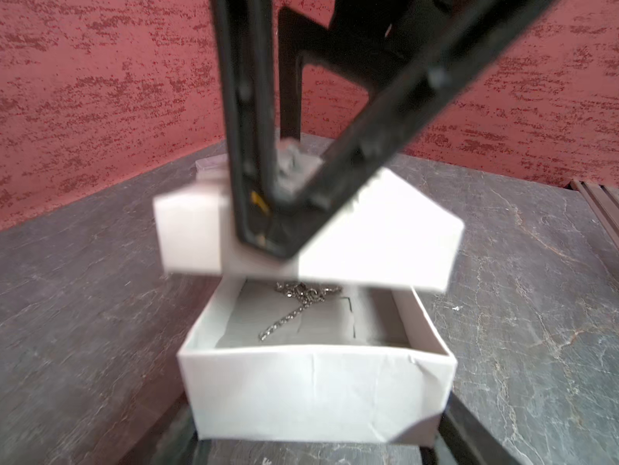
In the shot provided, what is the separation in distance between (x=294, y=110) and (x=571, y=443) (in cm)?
26.8

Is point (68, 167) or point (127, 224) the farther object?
point (68, 167)

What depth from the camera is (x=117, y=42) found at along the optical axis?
40.5cm

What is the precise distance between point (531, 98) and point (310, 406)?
2.088ft

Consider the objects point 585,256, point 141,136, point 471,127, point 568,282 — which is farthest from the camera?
point 471,127

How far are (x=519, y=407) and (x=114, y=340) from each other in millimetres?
324

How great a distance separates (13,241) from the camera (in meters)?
0.32

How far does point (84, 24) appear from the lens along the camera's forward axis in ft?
1.20

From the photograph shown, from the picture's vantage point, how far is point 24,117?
0.34m

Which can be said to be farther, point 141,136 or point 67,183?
point 141,136

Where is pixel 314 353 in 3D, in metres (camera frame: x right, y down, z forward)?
(0.001, 0.028, 0.065)

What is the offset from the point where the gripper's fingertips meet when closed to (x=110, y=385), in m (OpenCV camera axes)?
(-0.149, 0.056, 0.101)

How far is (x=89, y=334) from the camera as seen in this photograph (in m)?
0.23

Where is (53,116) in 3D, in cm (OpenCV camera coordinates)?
(-35.4, -15.1, 36.7)

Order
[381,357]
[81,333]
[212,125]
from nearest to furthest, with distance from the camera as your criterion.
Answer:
[381,357]
[81,333]
[212,125]

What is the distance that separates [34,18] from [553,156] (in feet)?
2.75

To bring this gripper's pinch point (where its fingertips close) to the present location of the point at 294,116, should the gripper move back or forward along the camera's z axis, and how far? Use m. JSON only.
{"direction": "forward", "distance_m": 0.029}

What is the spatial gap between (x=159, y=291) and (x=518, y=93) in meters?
0.65

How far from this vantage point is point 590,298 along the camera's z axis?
10.70 inches

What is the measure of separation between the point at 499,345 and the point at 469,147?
0.45 m

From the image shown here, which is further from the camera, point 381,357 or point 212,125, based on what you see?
point 212,125

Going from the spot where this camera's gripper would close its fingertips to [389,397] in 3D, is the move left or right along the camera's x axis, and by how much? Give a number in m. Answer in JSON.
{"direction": "right", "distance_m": 0.018}

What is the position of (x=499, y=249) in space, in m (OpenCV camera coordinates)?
(0.246, 0.021, 0.333)

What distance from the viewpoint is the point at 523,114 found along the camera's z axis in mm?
488

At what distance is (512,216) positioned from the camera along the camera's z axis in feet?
1.30

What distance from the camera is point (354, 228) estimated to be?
0.206ft

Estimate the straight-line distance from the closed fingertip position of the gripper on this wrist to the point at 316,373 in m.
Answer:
0.03
